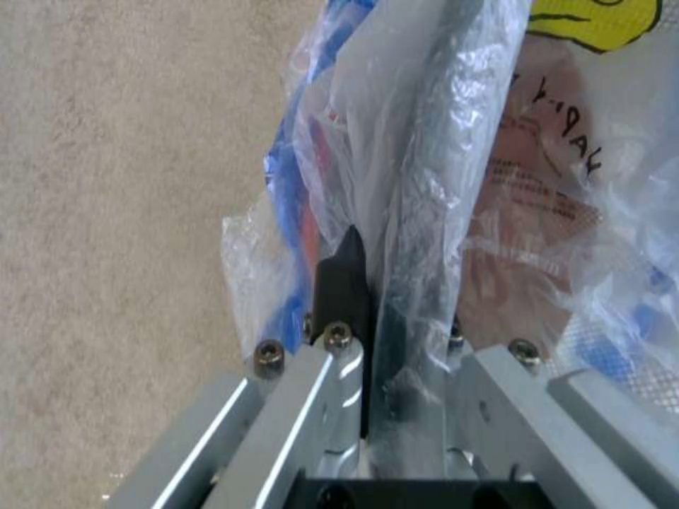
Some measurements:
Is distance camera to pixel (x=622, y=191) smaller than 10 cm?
no
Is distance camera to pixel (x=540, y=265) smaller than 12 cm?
no
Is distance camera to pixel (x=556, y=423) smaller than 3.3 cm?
no
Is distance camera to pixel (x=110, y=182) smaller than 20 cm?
no
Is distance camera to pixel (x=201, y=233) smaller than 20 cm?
no
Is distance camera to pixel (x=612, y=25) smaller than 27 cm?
yes
